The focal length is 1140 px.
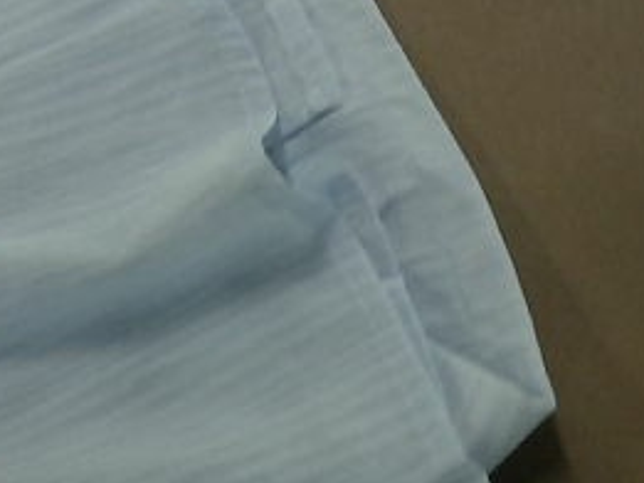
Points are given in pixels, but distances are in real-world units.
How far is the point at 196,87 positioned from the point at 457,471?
12.1cm

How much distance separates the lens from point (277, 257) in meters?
0.284

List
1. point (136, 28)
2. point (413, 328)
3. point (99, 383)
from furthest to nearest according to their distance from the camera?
point (136, 28)
point (99, 383)
point (413, 328)

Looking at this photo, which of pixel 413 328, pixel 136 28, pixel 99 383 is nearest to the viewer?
pixel 413 328

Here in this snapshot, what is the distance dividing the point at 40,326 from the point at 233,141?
68 millimetres

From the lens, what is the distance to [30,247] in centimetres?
30.3

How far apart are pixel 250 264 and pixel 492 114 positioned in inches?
2.80

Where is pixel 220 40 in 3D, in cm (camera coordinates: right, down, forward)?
(-2.7, -5.3, 30.2)

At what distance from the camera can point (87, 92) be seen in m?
0.311

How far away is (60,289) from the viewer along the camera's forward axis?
0.298 metres

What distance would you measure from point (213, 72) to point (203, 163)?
0.025 m

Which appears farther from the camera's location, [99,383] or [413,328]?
[99,383]

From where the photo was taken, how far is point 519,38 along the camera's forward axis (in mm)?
286

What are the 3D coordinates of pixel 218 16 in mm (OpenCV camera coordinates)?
(-27, -60, 303)

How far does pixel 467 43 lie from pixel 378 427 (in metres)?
0.100

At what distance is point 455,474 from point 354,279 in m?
0.052

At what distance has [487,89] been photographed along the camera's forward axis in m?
0.285

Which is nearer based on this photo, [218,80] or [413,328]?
[413,328]

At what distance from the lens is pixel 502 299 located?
0.262 metres

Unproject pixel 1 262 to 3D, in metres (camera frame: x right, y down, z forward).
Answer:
(-0.083, 0.005, 0.303)

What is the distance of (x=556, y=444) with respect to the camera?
25.6 cm

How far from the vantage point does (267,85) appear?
0.973 ft

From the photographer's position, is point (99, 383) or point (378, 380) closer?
point (378, 380)
